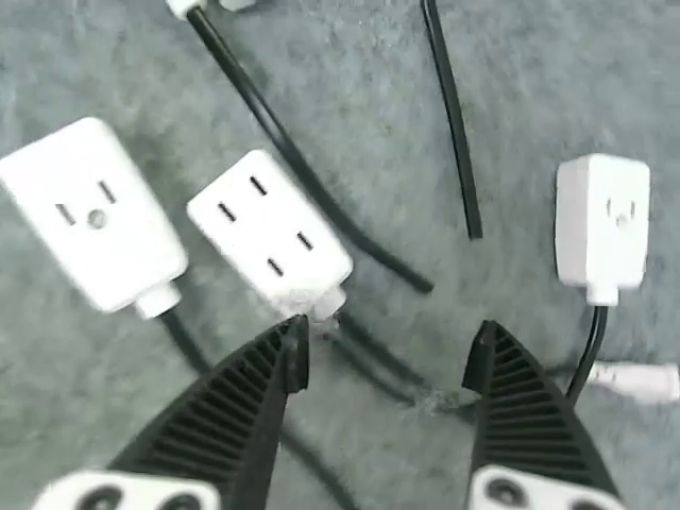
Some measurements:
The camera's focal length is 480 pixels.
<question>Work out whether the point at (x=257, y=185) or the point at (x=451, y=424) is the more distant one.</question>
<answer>the point at (x=451, y=424)</answer>
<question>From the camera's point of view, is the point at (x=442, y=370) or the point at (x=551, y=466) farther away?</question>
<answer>the point at (x=442, y=370)</answer>
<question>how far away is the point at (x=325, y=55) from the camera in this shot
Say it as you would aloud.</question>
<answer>one hundred sixty-seven millimetres</answer>
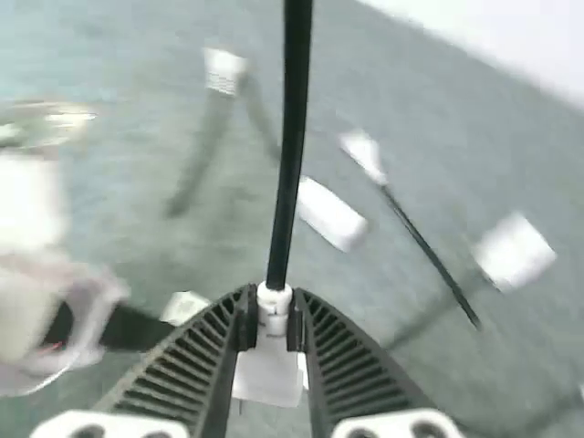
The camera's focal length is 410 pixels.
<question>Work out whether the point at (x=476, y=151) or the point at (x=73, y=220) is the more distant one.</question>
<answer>the point at (x=476, y=151)</answer>
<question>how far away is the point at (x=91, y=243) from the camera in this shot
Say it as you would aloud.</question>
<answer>two hundred ninety-four millimetres</answer>
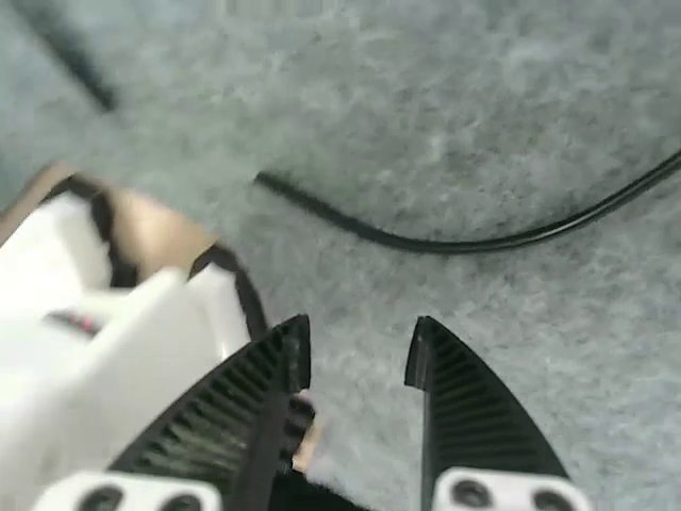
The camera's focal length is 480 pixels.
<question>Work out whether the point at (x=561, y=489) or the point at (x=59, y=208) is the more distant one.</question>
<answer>the point at (x=59, y=208)</answer>
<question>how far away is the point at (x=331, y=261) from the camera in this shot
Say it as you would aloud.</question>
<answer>one hundred fifty-two millimetres</answer>
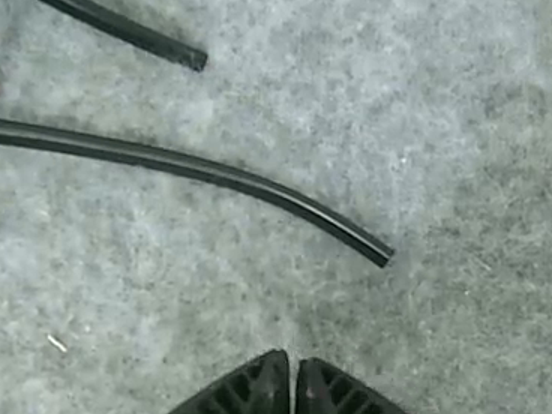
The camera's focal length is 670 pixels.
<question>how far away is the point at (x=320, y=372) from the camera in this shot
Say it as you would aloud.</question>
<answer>one hundred twenty-four millimetres</answer>
